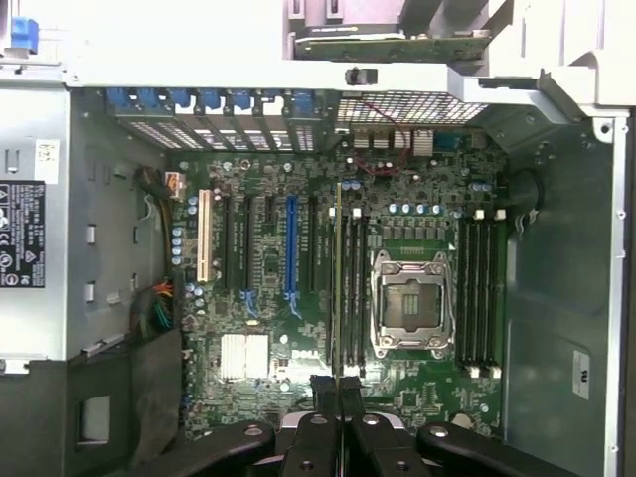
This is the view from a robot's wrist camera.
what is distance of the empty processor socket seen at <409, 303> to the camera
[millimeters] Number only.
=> 377
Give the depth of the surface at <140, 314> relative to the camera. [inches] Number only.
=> 12.2
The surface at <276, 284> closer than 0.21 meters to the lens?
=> No.
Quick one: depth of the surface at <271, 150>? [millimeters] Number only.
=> 372
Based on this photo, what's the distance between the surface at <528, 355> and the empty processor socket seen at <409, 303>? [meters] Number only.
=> 0.110
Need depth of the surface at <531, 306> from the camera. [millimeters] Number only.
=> 337
